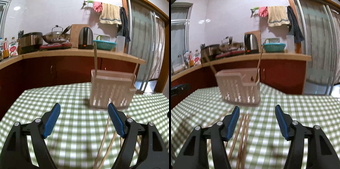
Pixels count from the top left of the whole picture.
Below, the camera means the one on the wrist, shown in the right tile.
Please tell me the depth of the pale slotted utensil holder at x=239, y=89 as seen from the camera. No need to be exact. 30 cm
So how far away from us is the point at x=271, y=136 in this picture? No need to be exact. 19 cm
For this image, determine the depth of the point at x=219, y=103. No need to be exact. 37 cm
In this picture, how far from the camera is the point at x=279, y=23? No need to be exact. 78 cm
which is nearer, the point at x=244, y=39 or the point at x=287, y=107 the point at x=287, y=107
Work out which of the point at x=244, y=147 and the point at x=205, y=34 is closer to the camera. the point at x=244, y=147
how far away is the pale slotted utensil holder at x=239, y=89 from the point at x=219, y=103
No need to be exact. 16 cm
